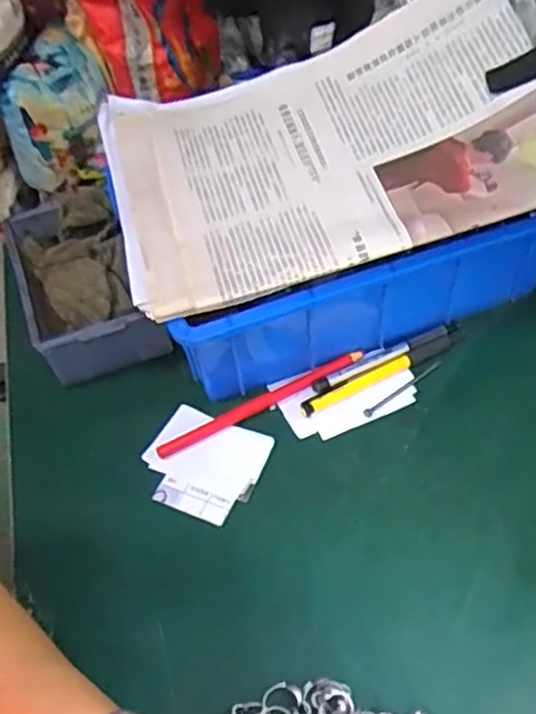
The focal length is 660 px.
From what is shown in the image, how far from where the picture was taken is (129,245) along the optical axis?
17.96 inches

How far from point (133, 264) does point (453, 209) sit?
0.667 feet

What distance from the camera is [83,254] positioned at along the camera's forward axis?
0.514 meters

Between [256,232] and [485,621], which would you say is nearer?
[485,621]

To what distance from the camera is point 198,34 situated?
5.162 ft

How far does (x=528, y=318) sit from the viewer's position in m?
0.509

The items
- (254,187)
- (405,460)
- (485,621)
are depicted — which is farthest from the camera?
(254,187)

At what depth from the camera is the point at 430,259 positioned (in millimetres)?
444

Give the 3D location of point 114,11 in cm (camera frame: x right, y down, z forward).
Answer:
(-36.1, -79.0, 177.7)

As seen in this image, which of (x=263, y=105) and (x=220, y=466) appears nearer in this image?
(x=220, y=466)

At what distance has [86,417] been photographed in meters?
0.493

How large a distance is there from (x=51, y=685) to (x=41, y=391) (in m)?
0.266

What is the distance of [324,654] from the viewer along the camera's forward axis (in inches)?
14.20

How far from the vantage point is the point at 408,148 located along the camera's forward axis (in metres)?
0.467

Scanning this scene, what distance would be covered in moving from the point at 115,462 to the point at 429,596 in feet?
0.766

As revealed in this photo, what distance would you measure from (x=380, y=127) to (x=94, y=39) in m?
1.595

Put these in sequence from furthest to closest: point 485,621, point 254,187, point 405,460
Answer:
point 254,187, point 405,460, point 485,621

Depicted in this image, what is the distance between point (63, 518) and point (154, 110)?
31.5 cm

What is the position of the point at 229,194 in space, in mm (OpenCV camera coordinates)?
(-26, -104, 480)

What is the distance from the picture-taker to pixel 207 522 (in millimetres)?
426

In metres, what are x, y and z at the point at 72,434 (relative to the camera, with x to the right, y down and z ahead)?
(-0.142, 0.060, 0.483)

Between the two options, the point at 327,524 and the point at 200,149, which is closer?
the point at 327,524

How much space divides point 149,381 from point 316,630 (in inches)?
9.01
